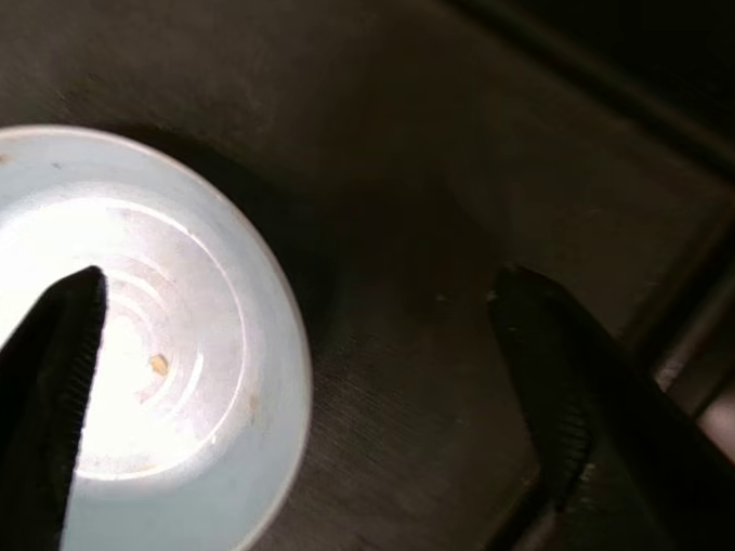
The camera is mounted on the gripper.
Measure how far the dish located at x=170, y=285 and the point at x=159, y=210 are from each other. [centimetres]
Approximately 2.2 cm.
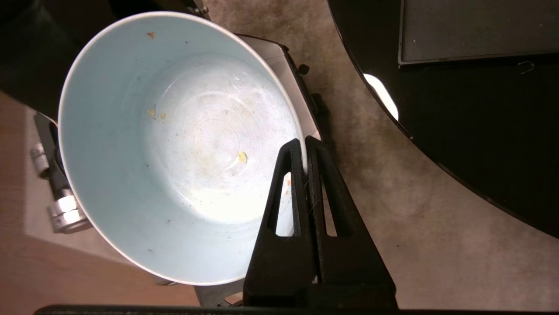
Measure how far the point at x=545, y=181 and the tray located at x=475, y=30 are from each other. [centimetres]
Approximately 19.4 cm.
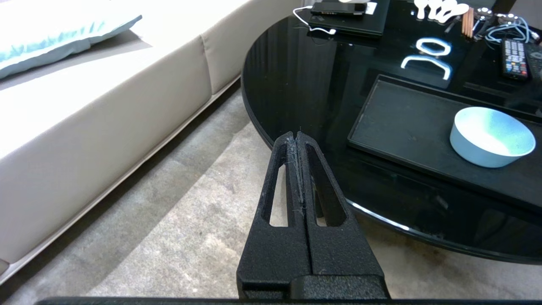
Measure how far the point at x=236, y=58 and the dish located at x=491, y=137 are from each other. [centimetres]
Approximately 94.4 cm.
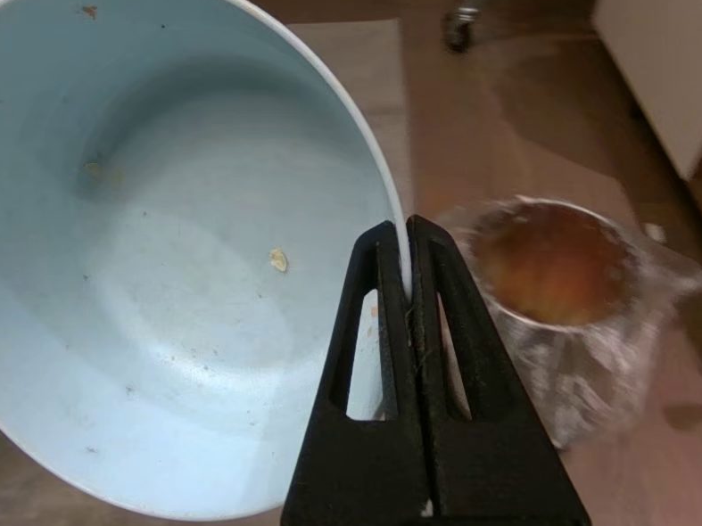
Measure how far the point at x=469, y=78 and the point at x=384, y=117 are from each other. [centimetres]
Approximately 26.6 cm.
